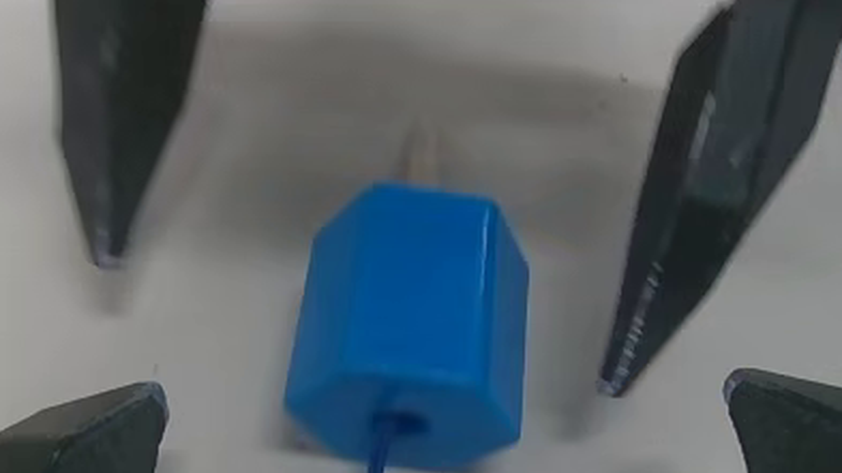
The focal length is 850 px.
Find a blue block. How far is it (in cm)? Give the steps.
Position in the image: (418, 277)
Edges: (396, 464), (430, 192)
Size in pixels = sqrt((430 - 396)**2 + (464 - 192)**2) = 274 px
Actual size ~ 3.8 cm
Depth = focal length * actual size / size in pixels = 850 * 3.8 / 274 = 11.8 cm
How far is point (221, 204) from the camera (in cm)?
14.6
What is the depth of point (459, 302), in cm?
10.8
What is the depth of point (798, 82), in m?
0.102
